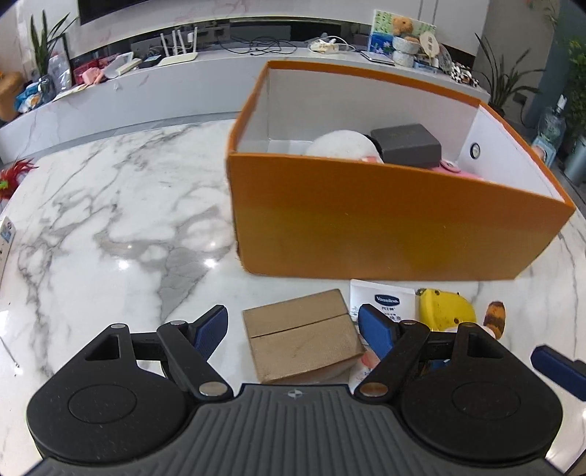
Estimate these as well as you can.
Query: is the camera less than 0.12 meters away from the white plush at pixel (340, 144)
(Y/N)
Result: N
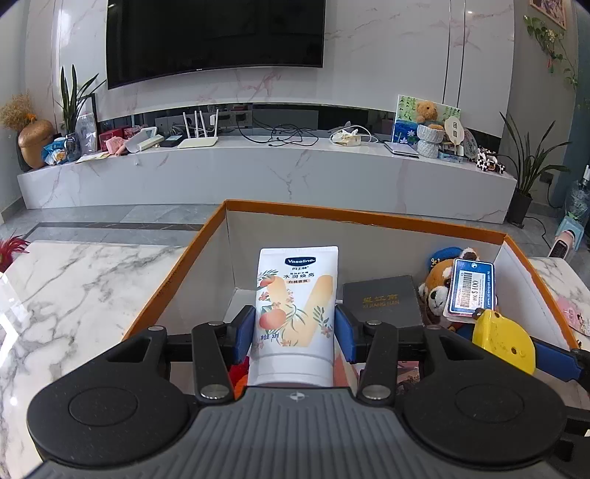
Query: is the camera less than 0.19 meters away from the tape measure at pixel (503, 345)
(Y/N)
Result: Y
